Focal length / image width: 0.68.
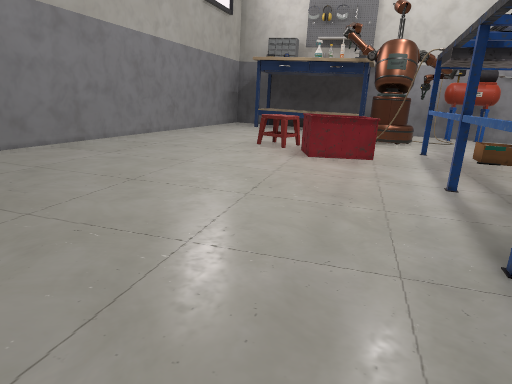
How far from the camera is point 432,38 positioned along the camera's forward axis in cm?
441.2

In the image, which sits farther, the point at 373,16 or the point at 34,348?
the point at 373,16

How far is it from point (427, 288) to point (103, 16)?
2.946 m

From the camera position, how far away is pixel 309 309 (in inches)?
26.63

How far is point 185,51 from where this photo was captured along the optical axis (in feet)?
12.700

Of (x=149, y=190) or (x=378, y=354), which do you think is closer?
(x=378, y=354)

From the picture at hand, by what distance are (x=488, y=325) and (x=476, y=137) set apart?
14.599ft

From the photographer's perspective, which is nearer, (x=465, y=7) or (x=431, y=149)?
(x=431, y=149)

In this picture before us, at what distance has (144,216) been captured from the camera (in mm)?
1132

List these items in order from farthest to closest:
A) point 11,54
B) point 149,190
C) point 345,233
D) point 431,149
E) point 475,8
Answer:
point 475,8, point 431,149, point 11,54, point 149,190, point 345,233

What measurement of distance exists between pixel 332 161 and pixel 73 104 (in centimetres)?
190.4

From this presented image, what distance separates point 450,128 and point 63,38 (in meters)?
4.102

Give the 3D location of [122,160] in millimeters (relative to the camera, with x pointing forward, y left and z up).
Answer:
(2018, 764, 180)

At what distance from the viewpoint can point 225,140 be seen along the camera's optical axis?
3.183 m

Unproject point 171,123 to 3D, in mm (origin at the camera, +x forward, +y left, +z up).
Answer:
(3801, 911, 738)

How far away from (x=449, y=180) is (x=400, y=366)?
1.387 meters

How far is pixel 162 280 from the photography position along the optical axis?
2.467 feet

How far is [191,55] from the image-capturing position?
3.998 m

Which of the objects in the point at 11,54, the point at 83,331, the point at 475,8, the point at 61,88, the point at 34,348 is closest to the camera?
the point at 34,348

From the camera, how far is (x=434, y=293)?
759mm

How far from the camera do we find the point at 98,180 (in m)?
1.547

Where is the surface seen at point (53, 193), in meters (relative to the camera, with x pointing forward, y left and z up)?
(1.323, 0.760, -0.006)

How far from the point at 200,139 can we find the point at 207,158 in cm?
98.2
